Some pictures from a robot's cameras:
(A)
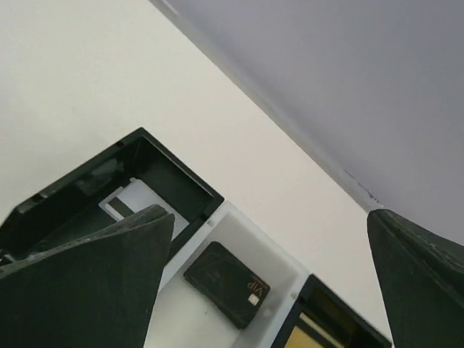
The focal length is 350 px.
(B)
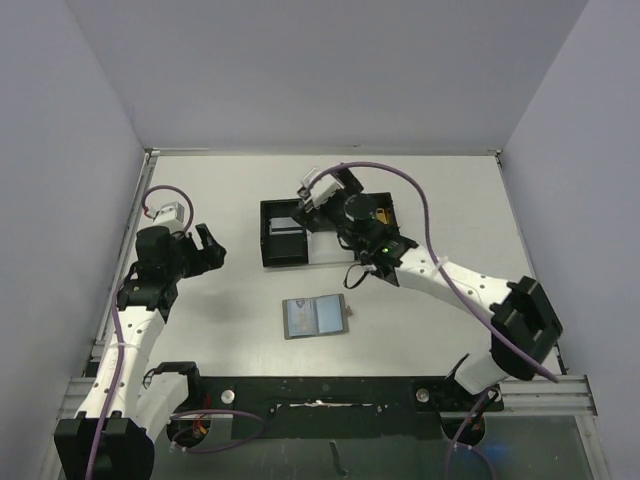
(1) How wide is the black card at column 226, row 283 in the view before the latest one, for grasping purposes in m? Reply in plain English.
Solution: The breadth of the black card at column 226, row 283 in the view before the latest one is about 0.055 m.
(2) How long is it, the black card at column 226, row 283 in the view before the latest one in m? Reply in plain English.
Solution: Judging from the image, the black card at column 226, row 283 in the view before the latest one is about 0.089 m long.
